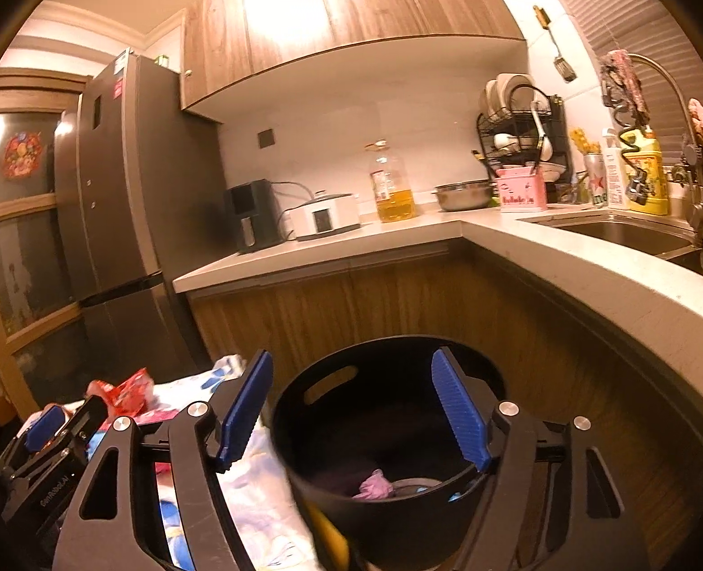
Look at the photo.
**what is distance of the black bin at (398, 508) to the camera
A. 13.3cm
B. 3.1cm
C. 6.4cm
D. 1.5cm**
A.

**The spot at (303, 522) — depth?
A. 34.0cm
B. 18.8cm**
B.

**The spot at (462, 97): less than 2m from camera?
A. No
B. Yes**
B.

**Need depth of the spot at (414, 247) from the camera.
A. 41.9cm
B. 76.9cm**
B.

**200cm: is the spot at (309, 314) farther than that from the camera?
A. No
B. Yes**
A.

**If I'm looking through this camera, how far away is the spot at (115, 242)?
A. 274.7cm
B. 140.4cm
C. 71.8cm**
C.

